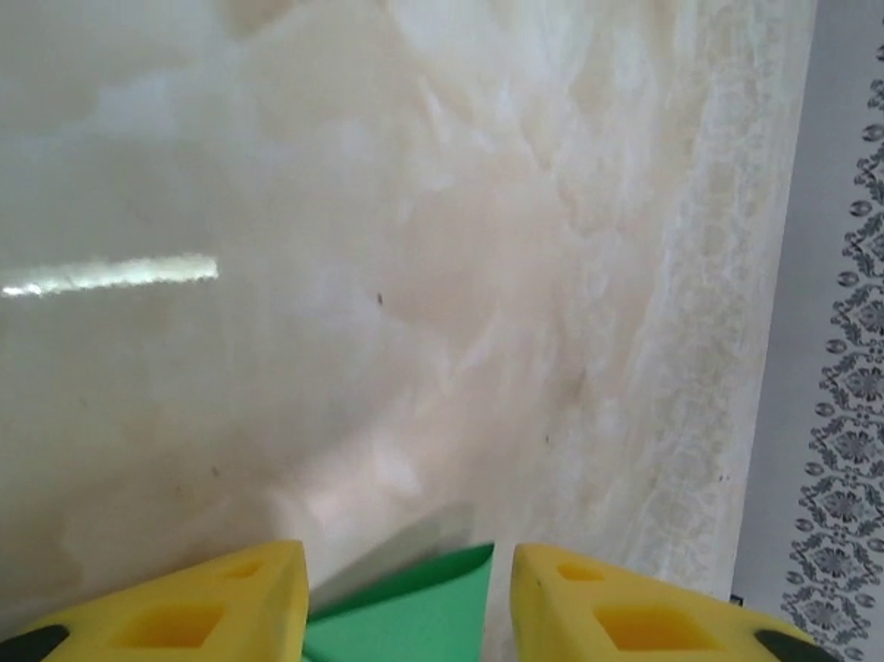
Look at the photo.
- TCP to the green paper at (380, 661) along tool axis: 9 mm
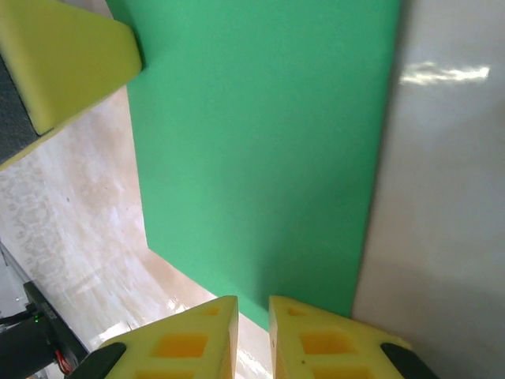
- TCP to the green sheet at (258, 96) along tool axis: 8 mm
